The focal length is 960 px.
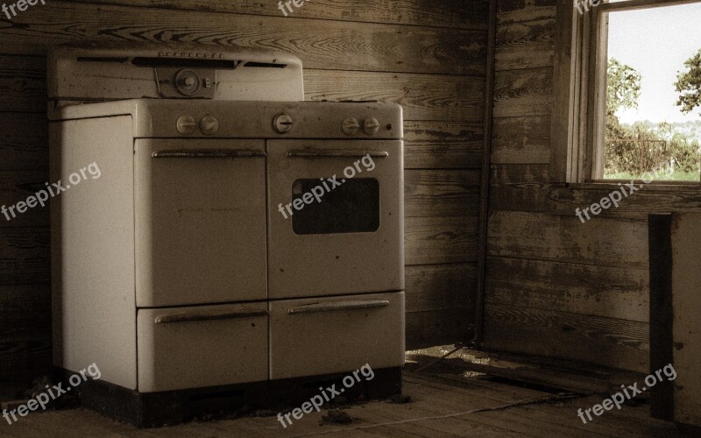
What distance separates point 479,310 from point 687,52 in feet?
4.23

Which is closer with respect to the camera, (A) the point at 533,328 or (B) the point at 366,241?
(B) the point at 366,241

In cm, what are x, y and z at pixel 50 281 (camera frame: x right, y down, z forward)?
(-98, 20, 313)

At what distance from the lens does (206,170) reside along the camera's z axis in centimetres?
266

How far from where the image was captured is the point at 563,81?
11.7 ft

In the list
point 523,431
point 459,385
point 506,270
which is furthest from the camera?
point 506,270

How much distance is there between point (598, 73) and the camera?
3525 mm

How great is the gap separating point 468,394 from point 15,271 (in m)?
1.50

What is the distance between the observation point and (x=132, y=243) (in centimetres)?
261

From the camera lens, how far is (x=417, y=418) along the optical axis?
2.80 meters

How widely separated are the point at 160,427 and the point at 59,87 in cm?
107

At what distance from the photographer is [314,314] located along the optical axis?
9.30 ft

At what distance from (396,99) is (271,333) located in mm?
1293

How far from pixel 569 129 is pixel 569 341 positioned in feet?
2.61

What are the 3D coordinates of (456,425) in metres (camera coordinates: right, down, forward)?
(0.30, 0.59, 2.73)

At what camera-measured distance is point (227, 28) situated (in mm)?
3336

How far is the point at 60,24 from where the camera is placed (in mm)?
3061

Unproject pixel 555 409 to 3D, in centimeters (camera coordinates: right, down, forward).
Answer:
(62, 58, 291)

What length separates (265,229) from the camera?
274cm

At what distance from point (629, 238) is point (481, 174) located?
714 mm

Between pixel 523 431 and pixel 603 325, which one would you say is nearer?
pixel 523 431

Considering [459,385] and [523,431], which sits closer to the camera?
[523,431]

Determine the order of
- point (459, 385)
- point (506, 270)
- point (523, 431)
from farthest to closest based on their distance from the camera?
point (506, 270) → point (459, 385) → point (523, 431)
